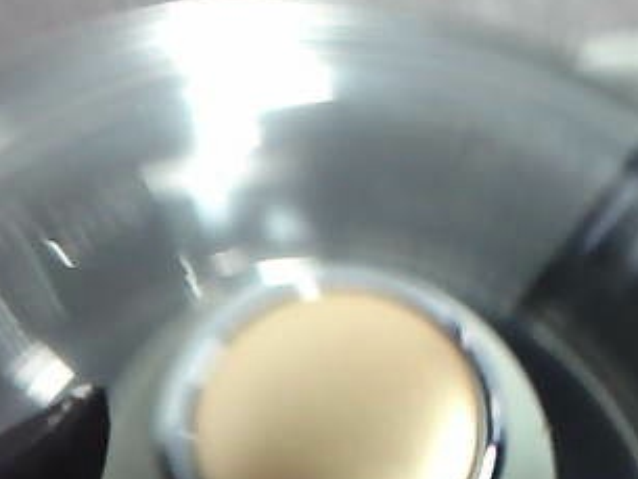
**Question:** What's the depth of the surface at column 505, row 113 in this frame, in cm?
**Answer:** approx. 24.0 centimetres

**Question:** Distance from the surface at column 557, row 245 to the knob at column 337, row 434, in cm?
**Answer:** approx. 13.1 centimetres

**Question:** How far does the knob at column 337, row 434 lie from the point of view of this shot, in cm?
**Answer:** approx. 13.6 centimetres

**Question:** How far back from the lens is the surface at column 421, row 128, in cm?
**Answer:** approx. 24.4 centimetres

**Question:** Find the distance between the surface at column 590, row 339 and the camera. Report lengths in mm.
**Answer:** approx. 258 millimetres

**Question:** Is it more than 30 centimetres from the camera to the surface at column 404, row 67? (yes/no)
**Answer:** no

